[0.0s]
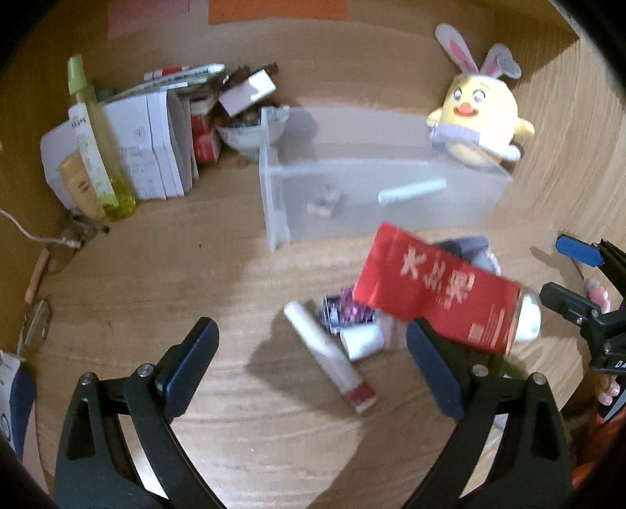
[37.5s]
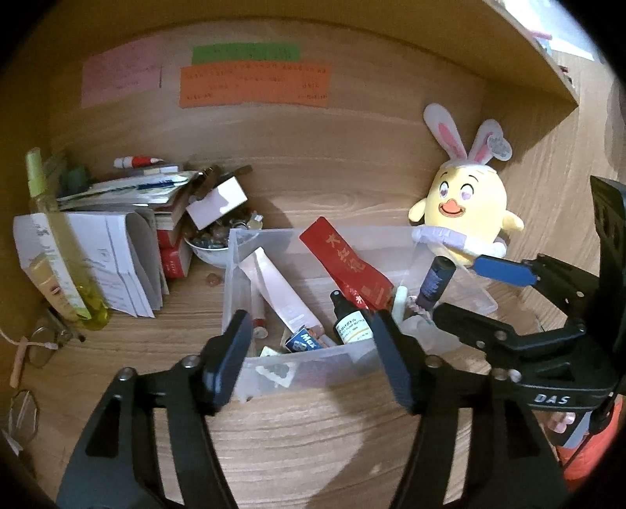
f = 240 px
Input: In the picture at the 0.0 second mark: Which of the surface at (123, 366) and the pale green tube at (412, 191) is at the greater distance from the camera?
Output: The farther one is the pale green tube at (412, 191).
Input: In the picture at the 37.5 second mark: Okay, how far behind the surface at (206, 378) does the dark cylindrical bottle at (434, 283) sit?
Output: Something like 15.6 centimeters.
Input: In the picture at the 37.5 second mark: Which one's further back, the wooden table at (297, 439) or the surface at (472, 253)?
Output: I think the surface at (472, 253).
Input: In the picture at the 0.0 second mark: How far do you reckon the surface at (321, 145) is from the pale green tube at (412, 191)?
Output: roughly 16.3 centimeters
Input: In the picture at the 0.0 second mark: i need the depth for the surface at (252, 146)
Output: Its depth is about 29.6 centimeters.
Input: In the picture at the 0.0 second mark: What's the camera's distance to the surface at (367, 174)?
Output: Its depth is about 16.5 centimeters.
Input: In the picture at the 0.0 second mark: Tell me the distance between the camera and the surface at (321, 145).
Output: Somewhere near 30.0 centimeters.
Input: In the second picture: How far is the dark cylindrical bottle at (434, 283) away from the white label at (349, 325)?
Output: Best guess: 9.8 centimeters.
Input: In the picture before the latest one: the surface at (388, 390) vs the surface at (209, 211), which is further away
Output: Looks like the surface at (209, 211).
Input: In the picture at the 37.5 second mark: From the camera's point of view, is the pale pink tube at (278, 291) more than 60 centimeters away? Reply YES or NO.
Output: NO
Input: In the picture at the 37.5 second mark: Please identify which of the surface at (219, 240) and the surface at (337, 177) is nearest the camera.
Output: The surface at (219, 240).
